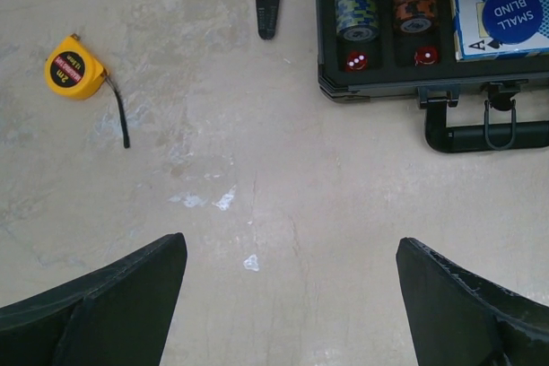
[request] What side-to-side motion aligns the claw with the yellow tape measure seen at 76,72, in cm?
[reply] 24.2 cm to the left
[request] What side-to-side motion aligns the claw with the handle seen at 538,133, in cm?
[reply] 22.2 cm to the right
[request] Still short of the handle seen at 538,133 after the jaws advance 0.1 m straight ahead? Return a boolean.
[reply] True
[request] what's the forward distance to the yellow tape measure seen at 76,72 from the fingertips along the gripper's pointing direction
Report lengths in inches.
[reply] 10.9 in
